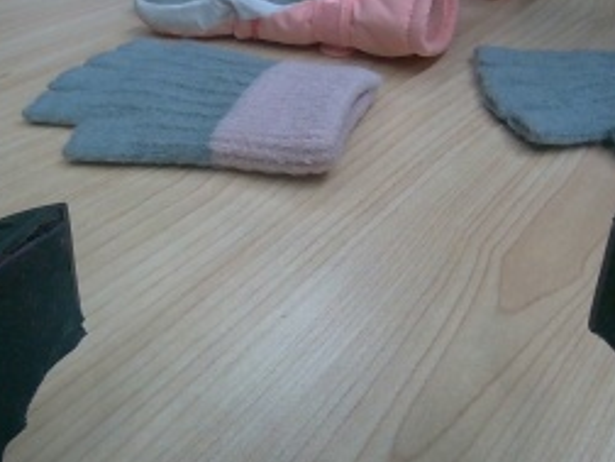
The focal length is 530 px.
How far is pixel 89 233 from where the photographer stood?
189 millimetres

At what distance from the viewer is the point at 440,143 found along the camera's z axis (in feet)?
0.76

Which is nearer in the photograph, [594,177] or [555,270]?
[555,270]

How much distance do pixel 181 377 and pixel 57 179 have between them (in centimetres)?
11.4

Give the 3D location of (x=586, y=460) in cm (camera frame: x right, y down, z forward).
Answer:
(6.6, 5.4, 13.0)

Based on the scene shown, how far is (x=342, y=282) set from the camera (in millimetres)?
172

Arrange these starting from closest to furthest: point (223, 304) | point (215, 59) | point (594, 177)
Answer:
point (223, 304)
point (594, 177)
point (215, 59)

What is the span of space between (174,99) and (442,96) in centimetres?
13.1

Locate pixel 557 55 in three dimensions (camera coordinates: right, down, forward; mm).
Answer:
(135, -95, 287)

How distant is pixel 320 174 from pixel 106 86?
0.12m

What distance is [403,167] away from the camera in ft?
0.72

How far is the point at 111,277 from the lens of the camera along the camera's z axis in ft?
0.57

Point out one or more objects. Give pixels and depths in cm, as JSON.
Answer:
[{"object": "knit glove", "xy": [208, 108], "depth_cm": 23.4}]

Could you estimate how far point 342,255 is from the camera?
18.1cm

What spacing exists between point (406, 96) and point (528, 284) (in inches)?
5.01

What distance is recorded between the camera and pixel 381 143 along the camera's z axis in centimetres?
23.3

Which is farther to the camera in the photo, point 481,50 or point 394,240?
point 481,50

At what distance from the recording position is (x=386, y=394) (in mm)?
142
